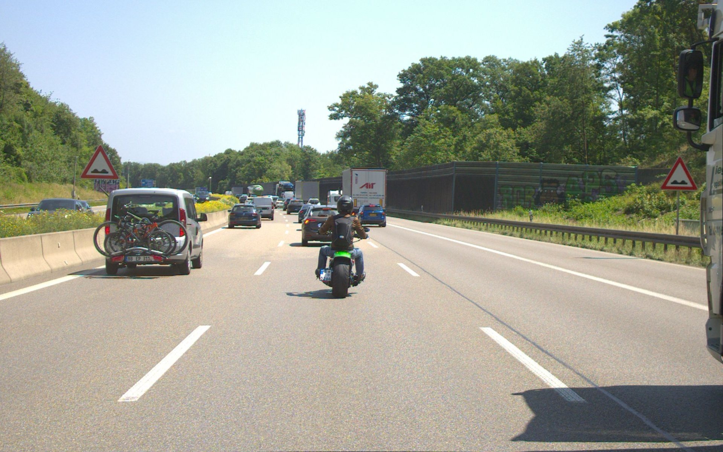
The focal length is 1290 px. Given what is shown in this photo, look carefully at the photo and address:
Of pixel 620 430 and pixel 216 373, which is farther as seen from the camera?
pixel 216 373

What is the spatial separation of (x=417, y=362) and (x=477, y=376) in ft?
3.80

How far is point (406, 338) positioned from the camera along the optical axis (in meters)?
14.9

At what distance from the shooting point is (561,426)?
900cm

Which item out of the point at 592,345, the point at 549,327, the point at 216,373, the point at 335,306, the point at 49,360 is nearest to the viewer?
the point at 216,373

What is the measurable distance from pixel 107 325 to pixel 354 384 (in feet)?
19.5

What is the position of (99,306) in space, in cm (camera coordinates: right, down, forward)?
(-378, 123, 1877)

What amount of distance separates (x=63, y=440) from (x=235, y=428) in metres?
1.19

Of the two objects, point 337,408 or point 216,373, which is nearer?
point 337,408

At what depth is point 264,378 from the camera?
1139cm

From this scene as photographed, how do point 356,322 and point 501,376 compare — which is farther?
point 356,322

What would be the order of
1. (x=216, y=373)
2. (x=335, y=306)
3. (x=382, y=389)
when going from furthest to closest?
1. (x=335, y=306)
2. (x=216, y=373)
3. (x=382, y=389)

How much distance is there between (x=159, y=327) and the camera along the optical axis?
15.8 metres

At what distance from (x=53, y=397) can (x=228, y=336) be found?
15.3 ft

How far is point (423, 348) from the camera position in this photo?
13.7 meters

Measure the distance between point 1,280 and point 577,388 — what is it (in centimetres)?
1424

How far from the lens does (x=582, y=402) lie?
33.3ft

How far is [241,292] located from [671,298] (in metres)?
7.29

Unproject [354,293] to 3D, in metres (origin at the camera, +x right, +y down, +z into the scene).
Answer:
(-0.07, 1.12, 20.11)

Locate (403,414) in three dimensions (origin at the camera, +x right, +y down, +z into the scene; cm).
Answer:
(33, 142, 955)

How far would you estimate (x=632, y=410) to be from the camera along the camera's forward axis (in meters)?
9.88

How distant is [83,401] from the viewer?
998cm

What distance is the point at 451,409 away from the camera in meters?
9.91
